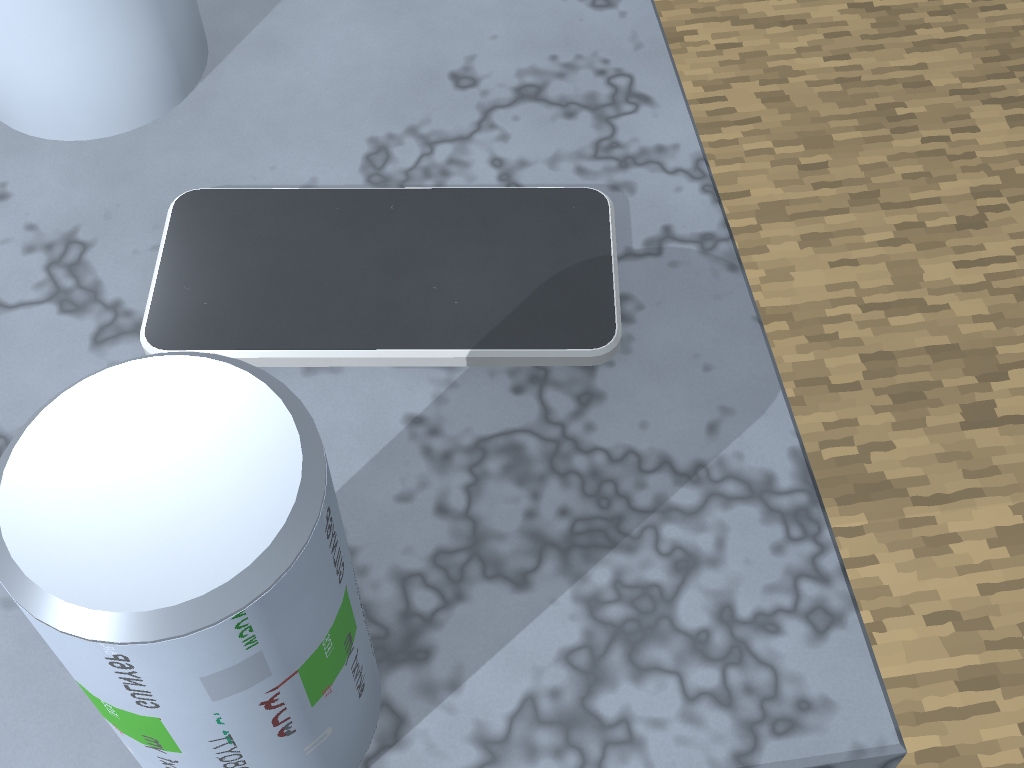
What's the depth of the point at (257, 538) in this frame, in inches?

9.0 inches

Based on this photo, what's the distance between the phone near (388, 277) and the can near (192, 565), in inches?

8.0 inches

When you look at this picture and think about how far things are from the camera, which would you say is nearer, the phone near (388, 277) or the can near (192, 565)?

the can

